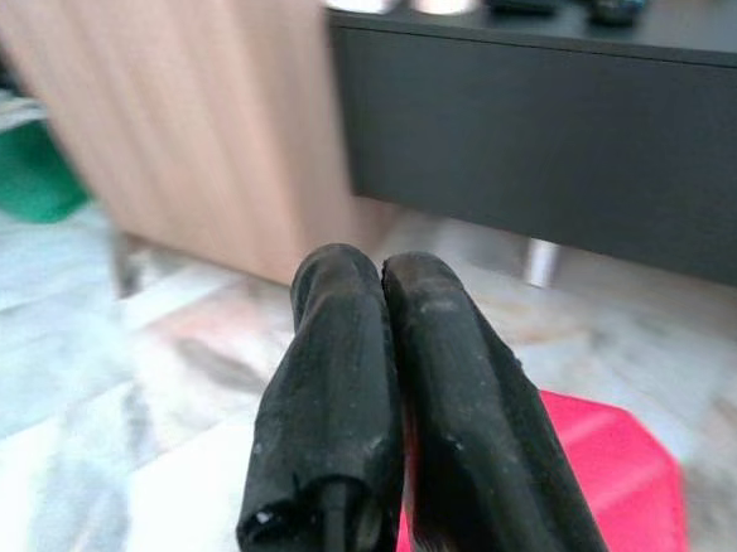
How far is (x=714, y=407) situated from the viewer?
867 millimetres

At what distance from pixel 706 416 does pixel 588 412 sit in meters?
0.61

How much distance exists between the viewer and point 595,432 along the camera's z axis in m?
0.40

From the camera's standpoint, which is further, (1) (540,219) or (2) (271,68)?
(1) (540,219)

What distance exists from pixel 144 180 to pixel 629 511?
0.96 meters

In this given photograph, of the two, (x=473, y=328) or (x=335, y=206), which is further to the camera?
(x=335, y=206)

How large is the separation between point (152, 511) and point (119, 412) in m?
0.21

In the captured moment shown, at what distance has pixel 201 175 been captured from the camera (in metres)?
0.90

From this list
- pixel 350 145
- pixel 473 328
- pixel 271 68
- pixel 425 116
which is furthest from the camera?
pixel 350 145

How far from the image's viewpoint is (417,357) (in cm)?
6.4

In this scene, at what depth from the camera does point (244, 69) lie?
68.2cm

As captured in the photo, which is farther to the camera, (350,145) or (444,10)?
(350,145)

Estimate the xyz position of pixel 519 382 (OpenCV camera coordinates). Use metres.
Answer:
(0.019, 0.013, 0.064)

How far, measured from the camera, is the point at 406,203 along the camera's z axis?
37.48 inches

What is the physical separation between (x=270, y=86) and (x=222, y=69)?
69mm

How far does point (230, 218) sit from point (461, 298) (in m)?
0.93

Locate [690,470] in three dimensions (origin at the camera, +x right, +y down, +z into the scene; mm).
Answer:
(509, 308, 810)

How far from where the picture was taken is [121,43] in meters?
0.76

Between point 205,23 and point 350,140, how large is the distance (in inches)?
12.77

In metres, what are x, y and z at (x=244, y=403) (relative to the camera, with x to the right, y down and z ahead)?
(-0.233, 0.238, 0.954)

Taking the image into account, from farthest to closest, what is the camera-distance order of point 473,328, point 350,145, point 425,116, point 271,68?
point 350,145
point 425,116
point 271,68
point 473,328

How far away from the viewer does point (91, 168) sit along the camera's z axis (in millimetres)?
1065

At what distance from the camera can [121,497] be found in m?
0.86
